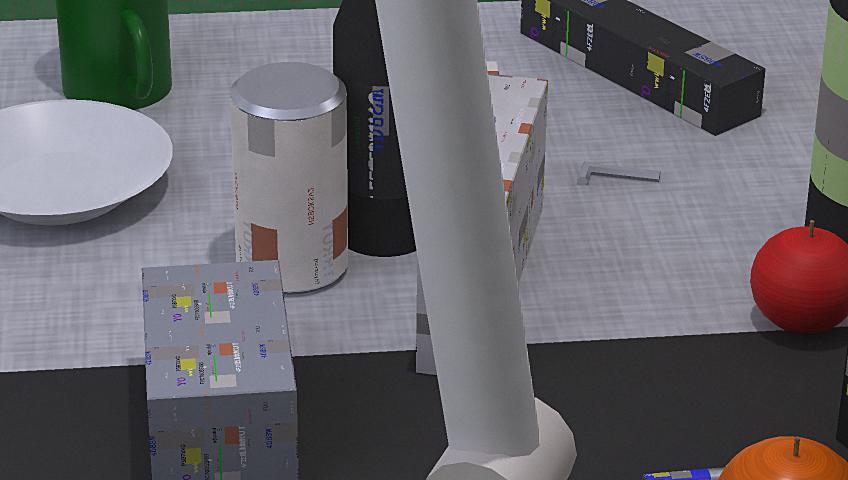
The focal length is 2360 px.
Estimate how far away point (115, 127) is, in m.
1.51
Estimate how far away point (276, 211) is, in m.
1.34
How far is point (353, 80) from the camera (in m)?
1.35
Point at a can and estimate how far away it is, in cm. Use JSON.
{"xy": [291, 172], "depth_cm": 132.7}
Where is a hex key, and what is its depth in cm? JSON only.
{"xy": [616, 172], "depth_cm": 149.0}
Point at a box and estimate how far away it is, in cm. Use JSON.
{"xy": [651, 59], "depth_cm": 156.4}
